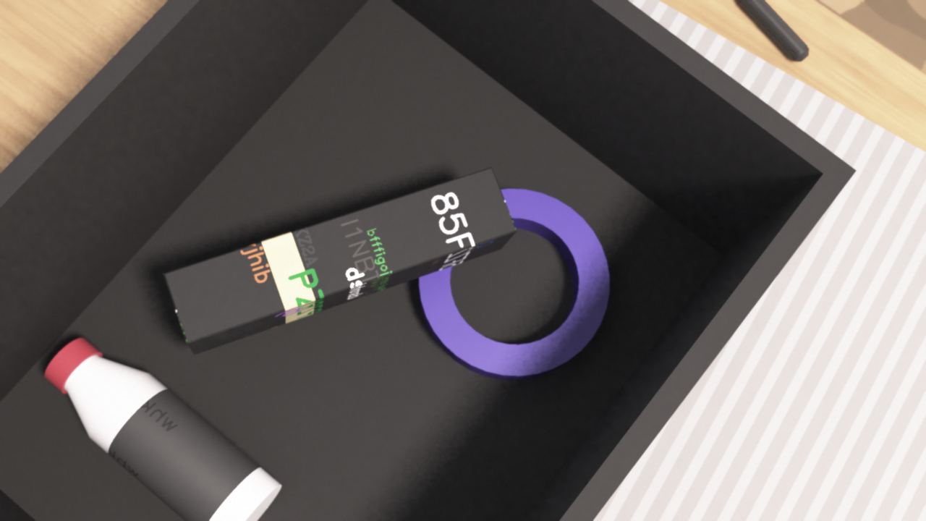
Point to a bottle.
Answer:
(160, 438)

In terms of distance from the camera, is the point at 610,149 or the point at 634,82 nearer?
the point at 634,82

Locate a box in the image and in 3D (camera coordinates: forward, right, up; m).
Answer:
(338, 260), at (0.556, -0.066, 0.000)

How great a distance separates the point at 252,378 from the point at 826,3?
40.58 inches

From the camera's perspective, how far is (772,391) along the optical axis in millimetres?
634

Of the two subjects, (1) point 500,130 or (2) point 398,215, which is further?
(1) point 500,130

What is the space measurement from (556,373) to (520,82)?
17.9cm

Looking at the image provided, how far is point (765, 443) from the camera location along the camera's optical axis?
627 mm

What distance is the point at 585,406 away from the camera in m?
0.625

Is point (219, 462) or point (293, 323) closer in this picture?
point (219, 462)

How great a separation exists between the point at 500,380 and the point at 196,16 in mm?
271

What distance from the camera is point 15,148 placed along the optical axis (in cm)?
65.2

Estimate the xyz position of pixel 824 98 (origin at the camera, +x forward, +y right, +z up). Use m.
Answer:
(0.678, 0.233, 0.104)

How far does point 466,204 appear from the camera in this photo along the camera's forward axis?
1.883ft

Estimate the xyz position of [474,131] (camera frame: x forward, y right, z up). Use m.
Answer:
(0.661, 0.008, 0.081)

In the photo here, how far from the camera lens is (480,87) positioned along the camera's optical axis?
667 millimetres

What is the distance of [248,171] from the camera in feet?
2.129

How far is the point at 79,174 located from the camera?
1.668 feet

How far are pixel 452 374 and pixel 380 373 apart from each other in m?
0.043
